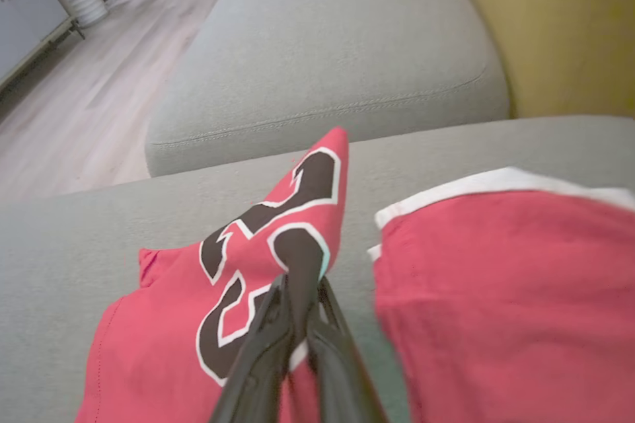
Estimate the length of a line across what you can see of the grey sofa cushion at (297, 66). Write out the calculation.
Physical span ≈ 49.7 cm
Opposite edges: (165, 88), (486, 35)
Span in pixels = √((486 - 165)² + (88 - 35)²) = 325 px
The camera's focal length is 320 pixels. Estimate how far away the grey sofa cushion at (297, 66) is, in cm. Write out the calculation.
Distance from the camera = focal length · physical span / span in pixels = 320 · 49.7 / 325 = 48.9 cm
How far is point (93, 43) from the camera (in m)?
2.230
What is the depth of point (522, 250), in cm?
16.3
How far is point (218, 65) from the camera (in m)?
0.528
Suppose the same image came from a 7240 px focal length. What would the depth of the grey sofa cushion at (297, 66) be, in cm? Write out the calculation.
Distance from the camera = focal length · physical span / span in pixels = 7240 · 49.7 / 325 = 1107.2 cm
